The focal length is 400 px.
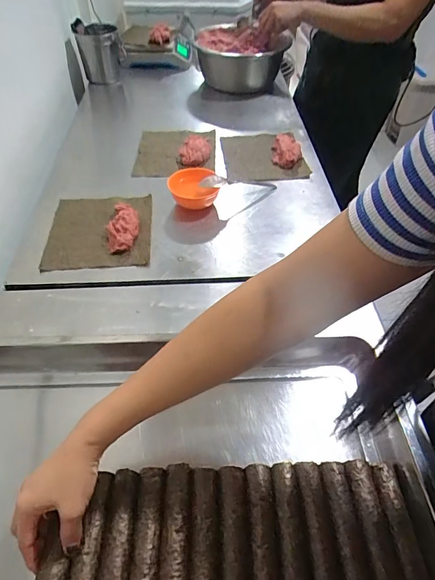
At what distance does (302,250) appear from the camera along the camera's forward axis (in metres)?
0.331

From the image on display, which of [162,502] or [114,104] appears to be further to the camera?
[114,104]

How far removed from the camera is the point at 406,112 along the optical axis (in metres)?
2.044

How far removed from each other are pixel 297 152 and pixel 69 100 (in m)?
0.691

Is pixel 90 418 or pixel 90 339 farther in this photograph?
pixel 90 339

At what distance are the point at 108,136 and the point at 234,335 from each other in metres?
1.004

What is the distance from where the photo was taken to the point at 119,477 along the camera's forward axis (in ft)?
1.395

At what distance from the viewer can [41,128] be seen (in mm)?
1153

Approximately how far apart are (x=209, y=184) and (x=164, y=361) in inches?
19.44

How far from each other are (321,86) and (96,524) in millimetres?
1206

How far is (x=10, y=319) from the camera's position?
2.032 ft

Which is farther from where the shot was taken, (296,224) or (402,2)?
(402,2)

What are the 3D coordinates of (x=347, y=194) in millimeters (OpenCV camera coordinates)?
(466, -342, 1418)

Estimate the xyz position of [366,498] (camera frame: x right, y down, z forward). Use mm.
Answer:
(156, 219, 416)

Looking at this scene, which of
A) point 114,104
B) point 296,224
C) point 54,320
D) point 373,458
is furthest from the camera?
point 114,104

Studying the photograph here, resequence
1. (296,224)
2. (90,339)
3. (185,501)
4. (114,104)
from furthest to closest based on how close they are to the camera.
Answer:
(114,104) → (296,224) → (90,339) → (185,501)

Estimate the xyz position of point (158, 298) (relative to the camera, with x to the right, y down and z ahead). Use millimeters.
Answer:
(-95, 13, 641)

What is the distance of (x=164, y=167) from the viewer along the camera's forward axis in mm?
909

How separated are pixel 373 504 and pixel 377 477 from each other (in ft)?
0.100

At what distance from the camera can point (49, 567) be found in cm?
37.3

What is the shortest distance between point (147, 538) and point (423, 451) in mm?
304

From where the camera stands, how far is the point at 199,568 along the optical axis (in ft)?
1.231

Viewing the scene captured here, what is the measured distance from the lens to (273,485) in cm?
42.7
